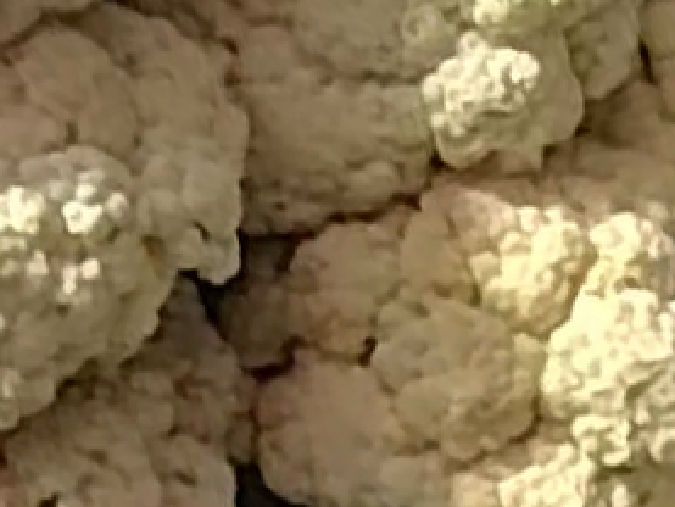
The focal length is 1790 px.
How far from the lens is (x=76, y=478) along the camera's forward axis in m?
0.517

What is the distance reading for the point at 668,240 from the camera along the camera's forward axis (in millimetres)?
604

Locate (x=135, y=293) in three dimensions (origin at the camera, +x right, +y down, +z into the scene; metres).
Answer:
(-0.057, 0.012, 0.512)

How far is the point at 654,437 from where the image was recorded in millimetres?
576

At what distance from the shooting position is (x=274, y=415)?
60.6 cm

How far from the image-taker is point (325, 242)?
0.597 meters

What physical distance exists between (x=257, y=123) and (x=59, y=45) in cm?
10.0

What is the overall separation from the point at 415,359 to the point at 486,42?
0.346 feet

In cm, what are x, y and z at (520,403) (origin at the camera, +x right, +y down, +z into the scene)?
(5.9, 4.8, 57.3)

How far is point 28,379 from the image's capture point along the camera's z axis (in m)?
0.482

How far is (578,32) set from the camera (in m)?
0.608

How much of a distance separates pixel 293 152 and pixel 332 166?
0.014 metres

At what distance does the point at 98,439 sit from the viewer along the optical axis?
0.525 meters

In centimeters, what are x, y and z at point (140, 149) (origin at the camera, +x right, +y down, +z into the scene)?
(-5.5, -2.9, 50.5)

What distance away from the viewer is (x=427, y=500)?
0.586m
